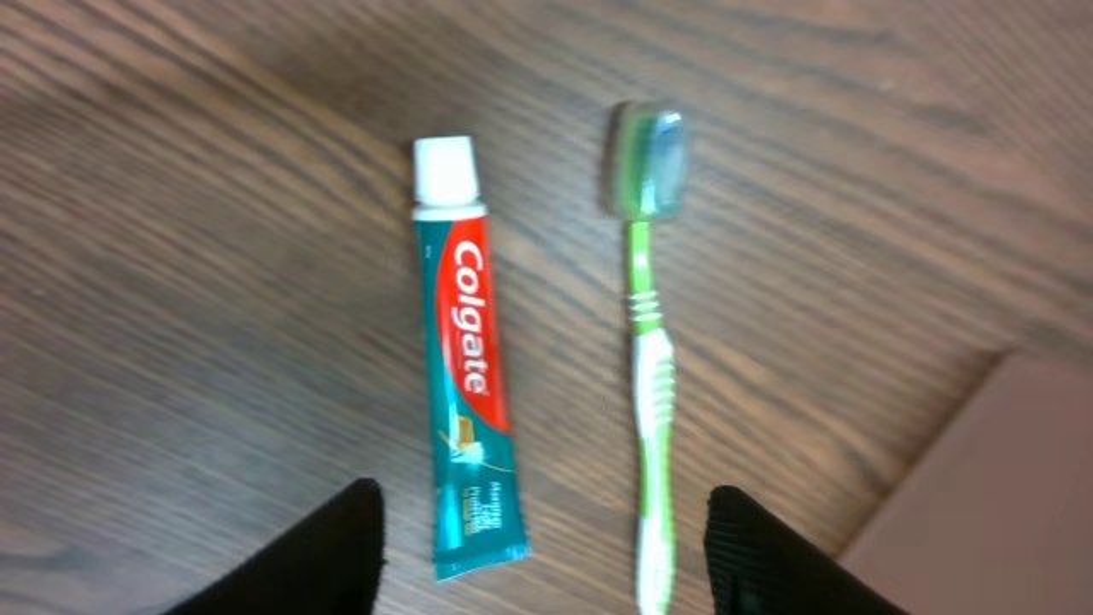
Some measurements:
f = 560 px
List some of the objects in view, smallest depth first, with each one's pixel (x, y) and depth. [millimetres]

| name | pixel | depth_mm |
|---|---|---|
| green toothbrush | [649, 156] | 163 |
| Colgate toothpaste tube | [479, 506] | 165 |

